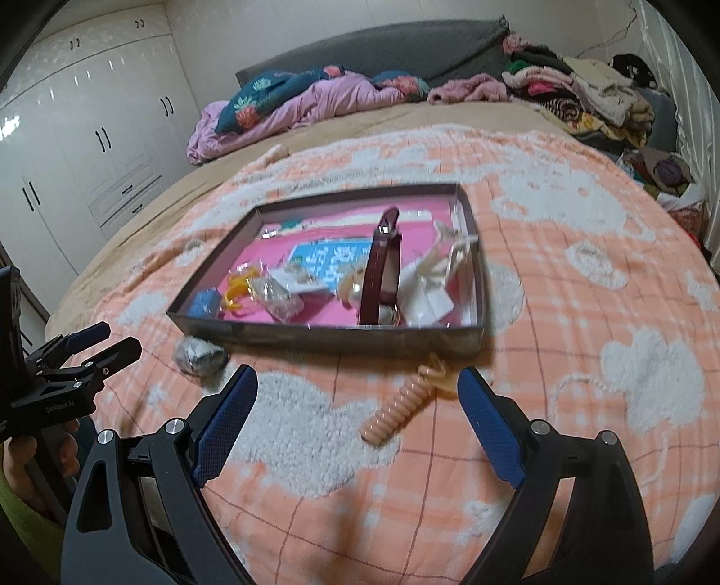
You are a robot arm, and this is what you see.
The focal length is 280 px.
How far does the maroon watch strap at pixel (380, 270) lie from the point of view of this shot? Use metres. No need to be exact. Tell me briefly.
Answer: Along the camera's viewing axis, the maroon watch strap at pixel (380, 270) is 0.20 metres out.
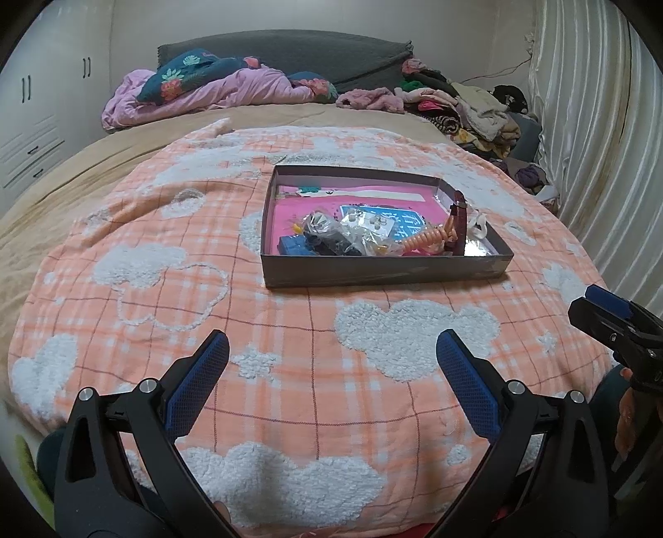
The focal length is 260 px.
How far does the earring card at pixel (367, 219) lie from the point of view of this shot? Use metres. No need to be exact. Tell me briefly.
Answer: Along the camera's viewing axis, the earring card at pixel (367, 219) is 0.32 metres out.
